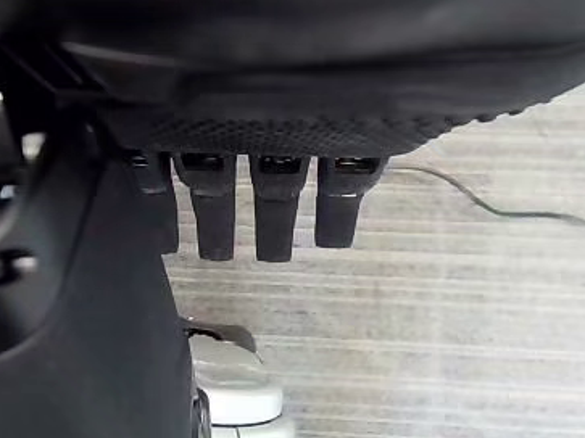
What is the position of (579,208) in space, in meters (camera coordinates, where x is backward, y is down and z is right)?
(-0.632, -0.012, 0.349)

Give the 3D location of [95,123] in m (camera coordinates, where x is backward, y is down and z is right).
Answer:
(-0.070, -0.014, -0.029)

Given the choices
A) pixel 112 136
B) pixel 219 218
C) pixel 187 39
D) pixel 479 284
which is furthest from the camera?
pixel 479 284

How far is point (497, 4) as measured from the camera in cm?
5.5

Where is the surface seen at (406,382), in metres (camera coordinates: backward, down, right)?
(-0.610, 0.204, 0.140)

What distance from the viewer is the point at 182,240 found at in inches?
23.86

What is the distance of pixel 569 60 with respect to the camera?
0.211 feet

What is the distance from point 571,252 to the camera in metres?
0.63

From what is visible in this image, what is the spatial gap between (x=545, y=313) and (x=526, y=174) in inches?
6.76

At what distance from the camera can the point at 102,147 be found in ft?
0.23

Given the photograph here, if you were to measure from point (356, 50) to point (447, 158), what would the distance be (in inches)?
23.77

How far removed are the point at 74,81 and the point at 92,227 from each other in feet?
0.06

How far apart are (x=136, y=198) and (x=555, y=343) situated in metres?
0.66

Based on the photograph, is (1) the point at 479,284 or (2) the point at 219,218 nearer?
(2) the point at 219,218

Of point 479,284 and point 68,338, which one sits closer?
point 68,338

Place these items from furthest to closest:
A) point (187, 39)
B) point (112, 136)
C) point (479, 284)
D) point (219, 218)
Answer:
point (479, 284)
point (219, 218)
point (112, 136)
point (187, 39)

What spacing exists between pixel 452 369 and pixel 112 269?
2.015ft

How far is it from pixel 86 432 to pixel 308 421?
22.81 inches

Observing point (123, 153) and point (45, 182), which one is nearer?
point (45, 182)

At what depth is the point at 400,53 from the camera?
0.06 metres

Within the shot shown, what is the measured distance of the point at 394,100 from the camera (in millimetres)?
67

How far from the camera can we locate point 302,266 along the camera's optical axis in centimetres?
61.3

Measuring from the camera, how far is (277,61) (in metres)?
0.06
